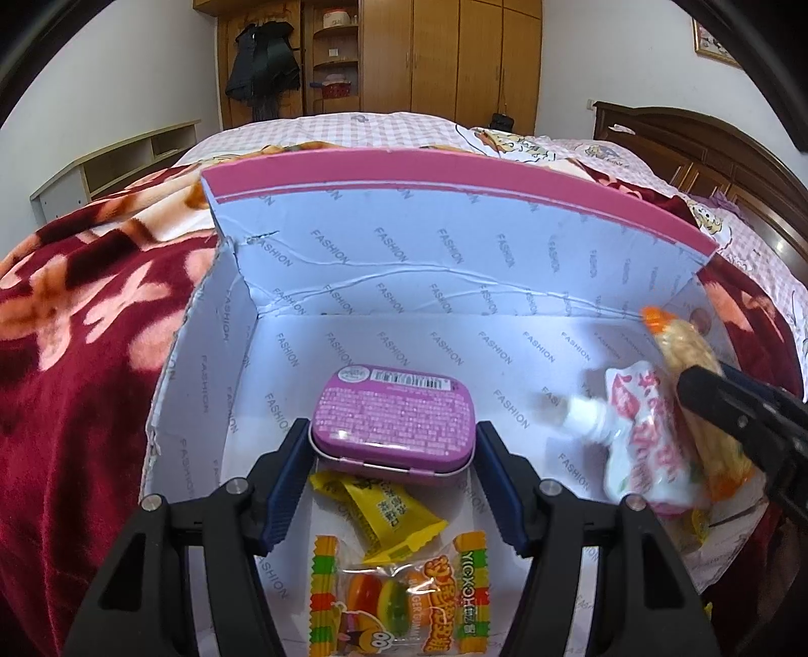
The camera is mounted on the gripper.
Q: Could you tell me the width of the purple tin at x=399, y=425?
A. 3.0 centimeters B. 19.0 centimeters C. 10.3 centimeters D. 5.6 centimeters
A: D.
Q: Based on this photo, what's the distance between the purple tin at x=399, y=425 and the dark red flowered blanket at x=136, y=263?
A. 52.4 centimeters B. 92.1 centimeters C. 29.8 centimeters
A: C.
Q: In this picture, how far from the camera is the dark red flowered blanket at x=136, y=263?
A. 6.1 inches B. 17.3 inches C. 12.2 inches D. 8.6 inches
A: D.
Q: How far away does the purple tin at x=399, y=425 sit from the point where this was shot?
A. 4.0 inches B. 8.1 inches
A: A.
